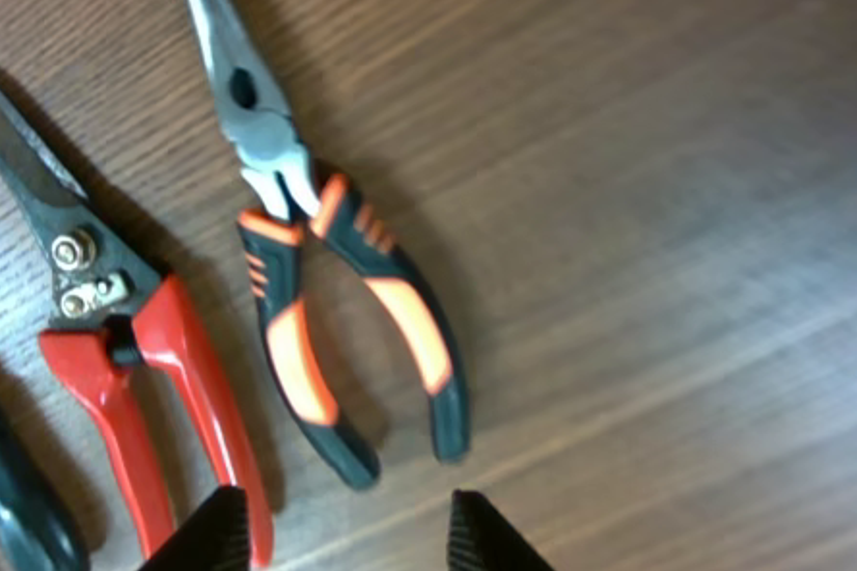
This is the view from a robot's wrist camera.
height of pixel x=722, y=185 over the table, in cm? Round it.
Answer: 0 cm.
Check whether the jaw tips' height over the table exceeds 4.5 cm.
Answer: Yes.
